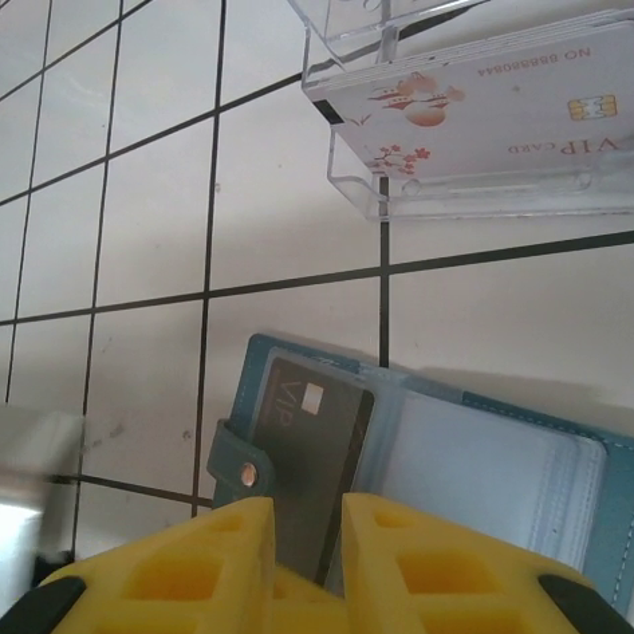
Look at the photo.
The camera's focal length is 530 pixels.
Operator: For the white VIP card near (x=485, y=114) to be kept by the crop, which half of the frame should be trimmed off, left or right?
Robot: left
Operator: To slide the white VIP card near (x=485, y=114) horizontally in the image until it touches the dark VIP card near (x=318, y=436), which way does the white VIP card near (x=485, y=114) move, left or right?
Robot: left
